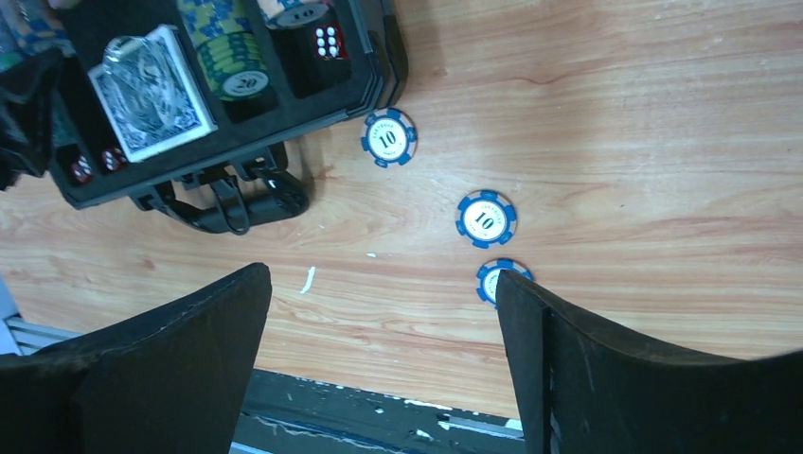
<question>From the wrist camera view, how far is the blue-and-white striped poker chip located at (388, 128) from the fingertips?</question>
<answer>5.7 inches</answer>
